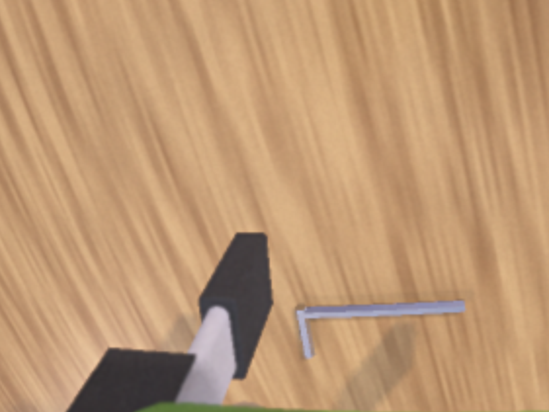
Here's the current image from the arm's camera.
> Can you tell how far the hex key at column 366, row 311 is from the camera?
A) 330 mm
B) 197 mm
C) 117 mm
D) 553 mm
B
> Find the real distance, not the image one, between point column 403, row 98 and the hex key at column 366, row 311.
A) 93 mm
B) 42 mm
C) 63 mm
C
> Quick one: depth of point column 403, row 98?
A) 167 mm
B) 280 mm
A
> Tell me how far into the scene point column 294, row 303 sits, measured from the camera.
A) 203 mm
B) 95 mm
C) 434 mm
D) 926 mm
A
